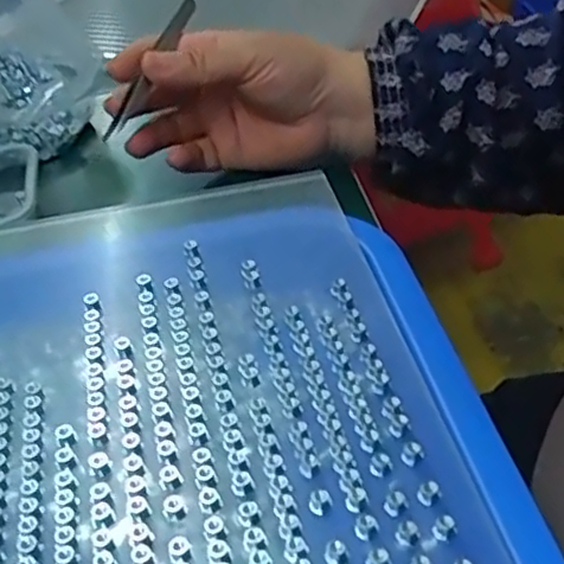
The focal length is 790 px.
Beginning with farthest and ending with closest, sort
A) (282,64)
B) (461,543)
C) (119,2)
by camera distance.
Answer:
(119,2) → (282,64) → (461,543)

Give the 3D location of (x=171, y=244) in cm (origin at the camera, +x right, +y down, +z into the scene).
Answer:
(-4.7, -1.6, 33.6)

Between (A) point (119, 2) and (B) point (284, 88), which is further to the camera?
(A) point (119, 2)

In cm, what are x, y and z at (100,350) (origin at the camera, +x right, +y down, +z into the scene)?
(-6.6, 2.5, 28.6)

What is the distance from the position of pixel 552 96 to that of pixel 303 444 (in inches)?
9.78

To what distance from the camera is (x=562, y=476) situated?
14.17 inches

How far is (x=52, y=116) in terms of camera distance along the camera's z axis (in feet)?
1.548

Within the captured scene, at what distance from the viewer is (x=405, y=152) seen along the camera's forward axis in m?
0.412

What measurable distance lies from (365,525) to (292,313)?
0.093 meters

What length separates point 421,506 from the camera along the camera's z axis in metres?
0.229

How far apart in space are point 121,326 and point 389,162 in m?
0.192

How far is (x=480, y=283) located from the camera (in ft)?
5.204

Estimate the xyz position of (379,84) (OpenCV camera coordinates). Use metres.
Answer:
(0.051, -0.103, 0.410)

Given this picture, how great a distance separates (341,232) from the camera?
0.343 metres

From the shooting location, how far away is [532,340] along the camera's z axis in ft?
4.877

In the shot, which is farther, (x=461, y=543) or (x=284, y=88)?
(x=284, y=88)

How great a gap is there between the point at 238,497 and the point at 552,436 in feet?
0.745

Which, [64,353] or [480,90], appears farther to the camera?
[480,90]

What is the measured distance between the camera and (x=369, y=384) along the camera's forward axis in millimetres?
266

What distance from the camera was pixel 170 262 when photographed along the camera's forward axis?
322 millimetres

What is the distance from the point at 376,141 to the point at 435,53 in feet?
0.177

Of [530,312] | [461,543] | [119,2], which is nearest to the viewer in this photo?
[461,543]

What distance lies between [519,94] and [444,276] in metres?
1.165
